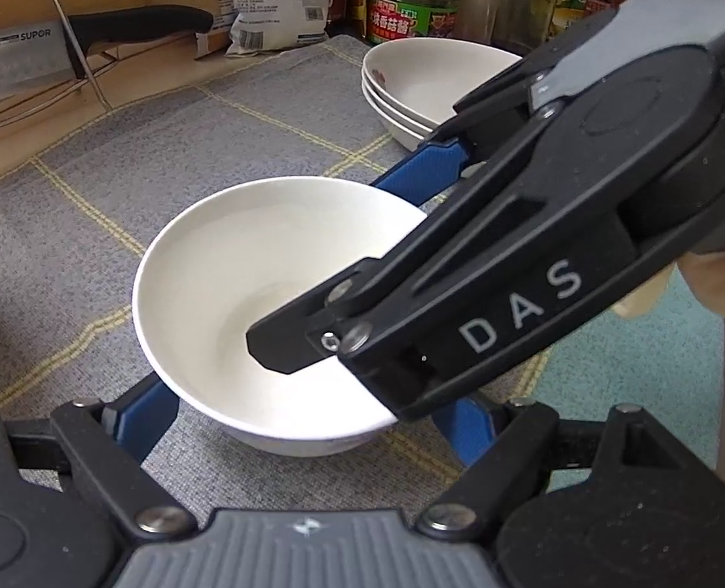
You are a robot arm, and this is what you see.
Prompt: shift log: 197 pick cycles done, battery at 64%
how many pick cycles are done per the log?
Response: 197 pick cycles

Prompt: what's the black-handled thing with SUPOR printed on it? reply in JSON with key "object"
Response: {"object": "knife"}

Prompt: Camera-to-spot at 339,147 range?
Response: 316 mm

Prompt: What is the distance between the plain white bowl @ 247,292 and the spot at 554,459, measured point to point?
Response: 128 mm

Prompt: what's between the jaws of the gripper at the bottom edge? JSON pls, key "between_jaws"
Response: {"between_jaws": "white bowl"}

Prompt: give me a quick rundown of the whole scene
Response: Two black grippers with blue finger pads are working around a white item on a grey cloth with yellow lines. More dishes are stacked toward the back right, with kitchen goods behind them. A blade rests in a wire rack at the upper left.

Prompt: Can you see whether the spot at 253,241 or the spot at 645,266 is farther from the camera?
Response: The spot at 253,241

